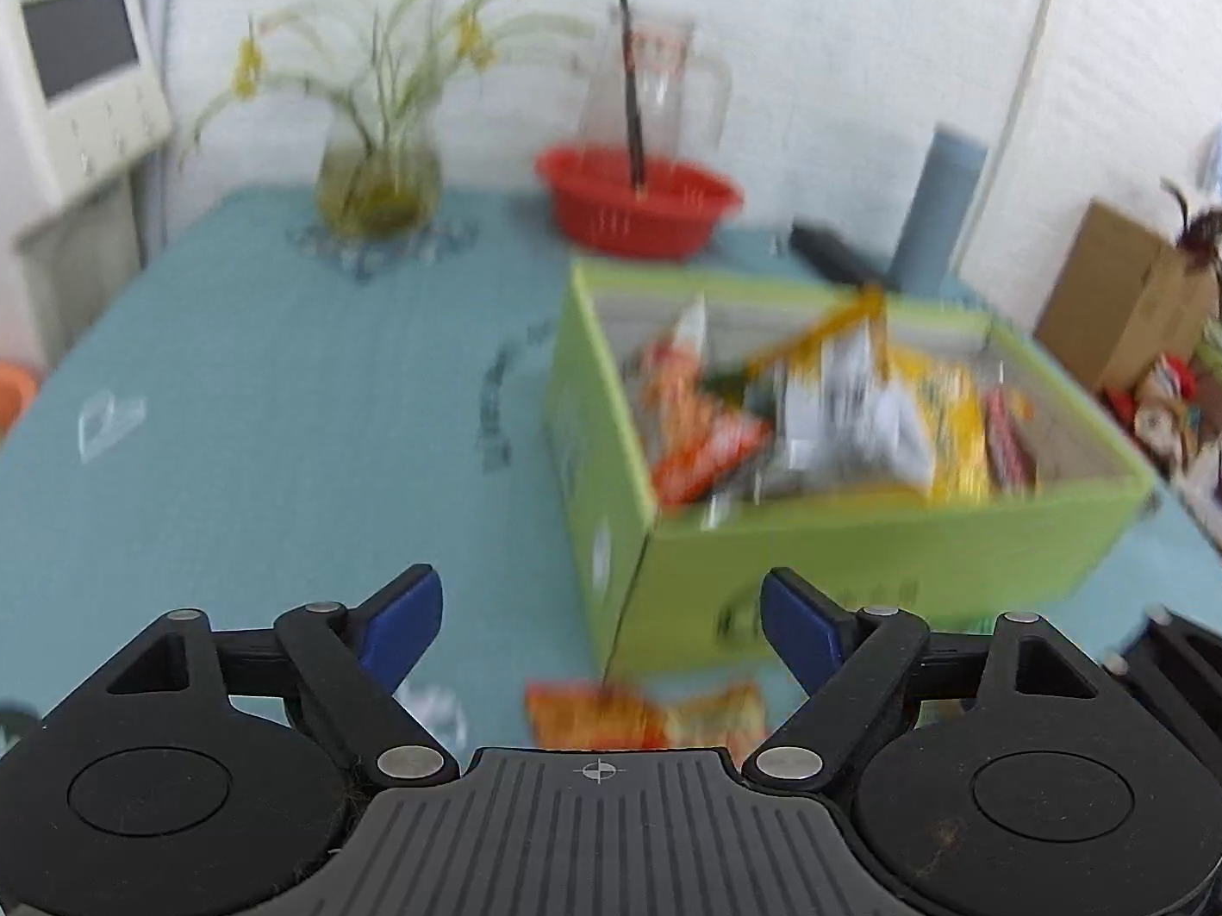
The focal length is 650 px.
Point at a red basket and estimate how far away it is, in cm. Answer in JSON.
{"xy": [682, 224], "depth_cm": 49.7}
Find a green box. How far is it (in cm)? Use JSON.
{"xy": [668, 586], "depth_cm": 18.6}
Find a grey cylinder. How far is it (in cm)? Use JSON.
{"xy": [955, 162], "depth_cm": 51.5}
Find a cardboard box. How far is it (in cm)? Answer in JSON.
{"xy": [1127, 302], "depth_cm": 65.0}
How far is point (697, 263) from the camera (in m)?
0.551
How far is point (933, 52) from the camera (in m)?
0.567
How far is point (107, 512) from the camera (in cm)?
22.8
